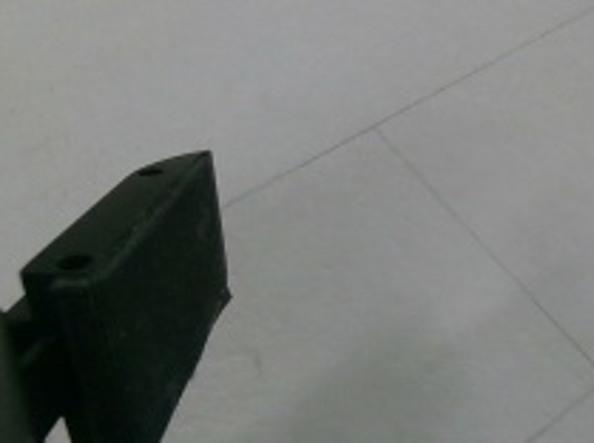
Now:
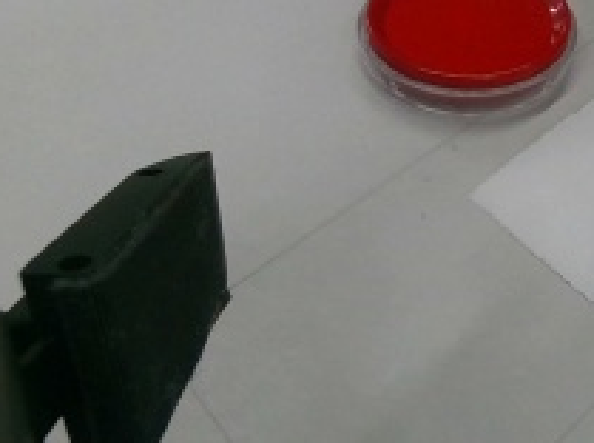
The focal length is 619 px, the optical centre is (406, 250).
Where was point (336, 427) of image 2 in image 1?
[555, 214]
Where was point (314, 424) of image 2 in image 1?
[533, 210]
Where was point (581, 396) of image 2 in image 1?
out of view
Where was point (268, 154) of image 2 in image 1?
out of view
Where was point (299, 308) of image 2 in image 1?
[509, 113]
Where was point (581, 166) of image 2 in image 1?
out of view
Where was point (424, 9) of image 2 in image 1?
out of view
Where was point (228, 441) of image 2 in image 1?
[452, 217]
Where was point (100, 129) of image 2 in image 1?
out of view
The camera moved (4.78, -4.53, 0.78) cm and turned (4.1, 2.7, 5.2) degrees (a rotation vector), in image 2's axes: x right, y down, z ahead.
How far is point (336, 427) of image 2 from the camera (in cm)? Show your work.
Match in image 1: (555, 214)
Lens distortion: small
Corrected for the turn = (555, 214) rotated by (-4.1, -2.7, -5.2) degrees = (522, 247)
Parallax in x = 522 - 336 = 186 px
Pixels from centre = 522 - 406 = 116 px
Depth = (focal length * move right - pixels from centre * move ahead) / parallax = (619 * 4.78 - 116 * 0.78) / 186 = (2958.82 - 90.48) / 186 = 2868.34 / 186 = 15.4 cm
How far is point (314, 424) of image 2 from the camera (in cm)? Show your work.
Match in image 1: (533, 210)
Lens distortion: small
Corrected for the turn = (533, 210) rotated by (-4.1, -2.7, -5.2) degrees = (501, 245)
Parallax in x = 501 - 314 = 187 px
Pixels from centre = 501 - 406 = 95 px
Depth = (focal length * move right - pixels from centre * move ahead) / parallax = (619 * 4.78 - 95 * 0.78) / 187 = (2958.82 - 74.1) / 187 = 2884.72 / 187 = 15.4 cm
